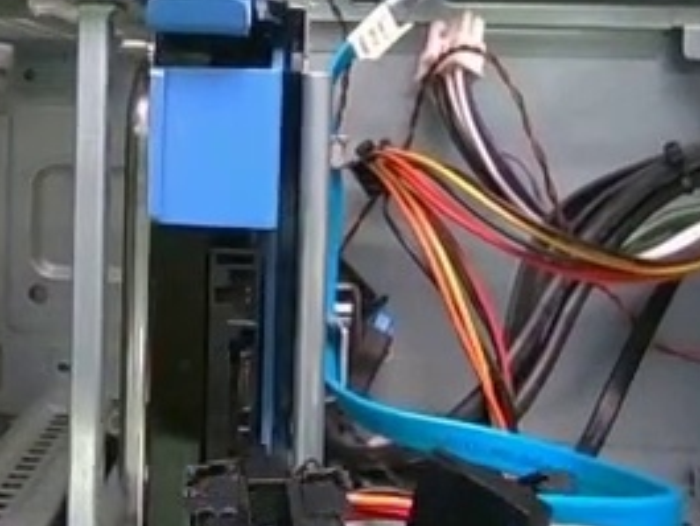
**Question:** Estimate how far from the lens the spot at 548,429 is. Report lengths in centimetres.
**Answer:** approximately 34.0 centimetres

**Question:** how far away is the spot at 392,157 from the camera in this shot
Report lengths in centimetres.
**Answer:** approximately 29.1 centimetres

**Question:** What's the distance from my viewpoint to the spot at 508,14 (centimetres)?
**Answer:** approximately 32.0 centimetres

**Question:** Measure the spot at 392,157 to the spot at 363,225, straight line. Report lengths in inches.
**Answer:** approximately 1.7 inches

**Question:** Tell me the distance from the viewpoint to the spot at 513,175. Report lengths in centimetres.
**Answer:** approximately 29.5 centimetres

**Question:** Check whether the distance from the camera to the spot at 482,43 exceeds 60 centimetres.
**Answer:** no

